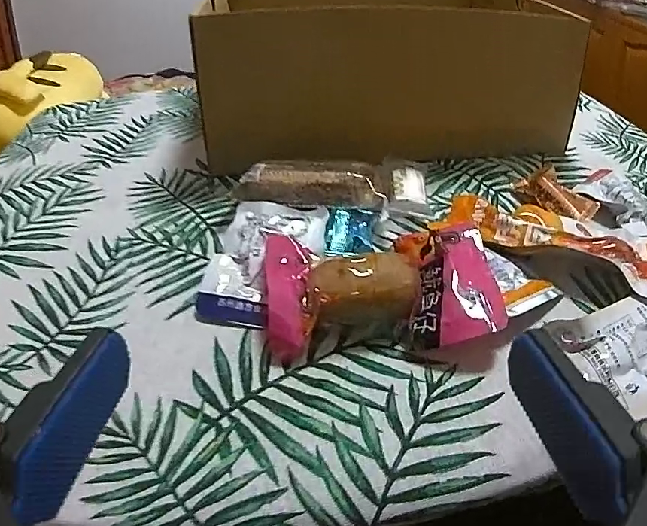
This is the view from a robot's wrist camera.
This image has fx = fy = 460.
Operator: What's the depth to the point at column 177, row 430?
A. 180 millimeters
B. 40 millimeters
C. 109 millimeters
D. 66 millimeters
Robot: A
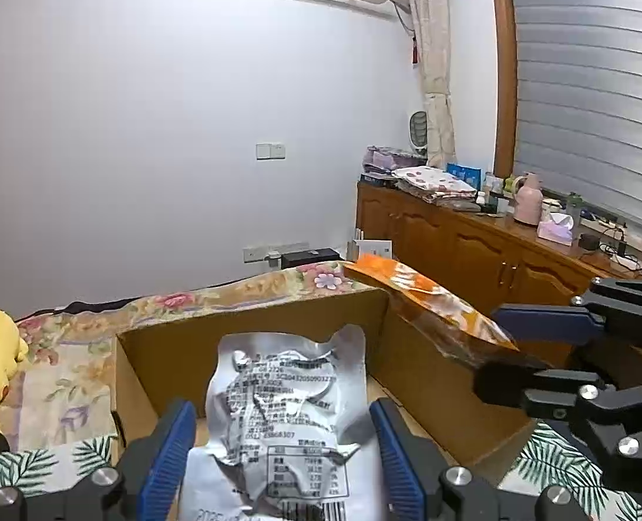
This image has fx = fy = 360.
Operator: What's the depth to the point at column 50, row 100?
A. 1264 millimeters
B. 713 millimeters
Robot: A
